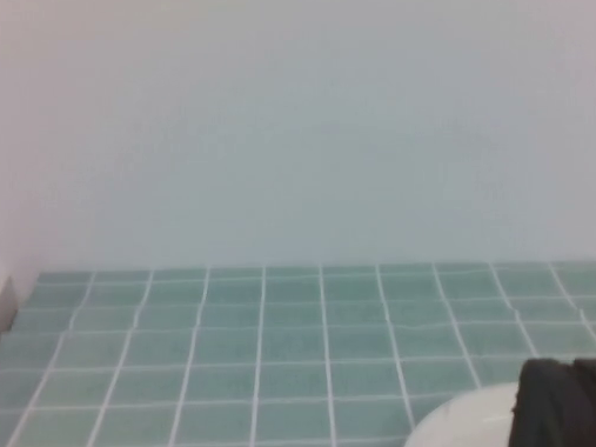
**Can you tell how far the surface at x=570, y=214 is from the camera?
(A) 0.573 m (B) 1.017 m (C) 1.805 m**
A

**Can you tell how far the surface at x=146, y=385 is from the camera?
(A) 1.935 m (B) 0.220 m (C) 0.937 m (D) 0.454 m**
D

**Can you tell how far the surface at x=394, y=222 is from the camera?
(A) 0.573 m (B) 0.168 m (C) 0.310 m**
A

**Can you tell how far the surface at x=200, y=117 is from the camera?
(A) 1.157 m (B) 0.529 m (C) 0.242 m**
B

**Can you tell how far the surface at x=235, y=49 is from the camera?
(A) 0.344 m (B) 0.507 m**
B

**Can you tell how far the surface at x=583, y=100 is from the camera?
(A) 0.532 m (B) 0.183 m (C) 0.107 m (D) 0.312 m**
A

